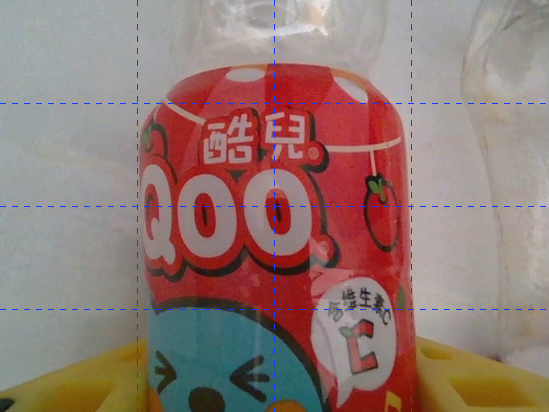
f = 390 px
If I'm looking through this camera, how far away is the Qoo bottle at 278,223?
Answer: 6.0cm
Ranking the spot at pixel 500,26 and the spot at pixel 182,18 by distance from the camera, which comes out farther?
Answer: The spot at pixel 500,26
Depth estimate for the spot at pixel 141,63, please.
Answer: 11.6cm
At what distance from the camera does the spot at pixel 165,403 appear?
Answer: 6.3cm
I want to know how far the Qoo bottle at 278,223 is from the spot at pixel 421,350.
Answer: 4.6cm
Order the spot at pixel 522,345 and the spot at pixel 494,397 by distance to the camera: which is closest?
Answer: The spot at pixel 494,397
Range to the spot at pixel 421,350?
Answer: 8.0cm
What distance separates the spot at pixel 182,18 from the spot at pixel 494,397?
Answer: 12.5cm
